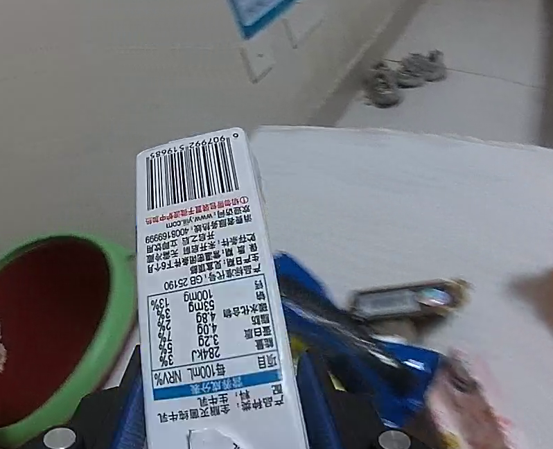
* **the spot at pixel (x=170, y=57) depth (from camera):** 69 cm
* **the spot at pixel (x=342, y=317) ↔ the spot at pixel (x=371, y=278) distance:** 12 cm
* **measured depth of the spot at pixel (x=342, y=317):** 22 cm
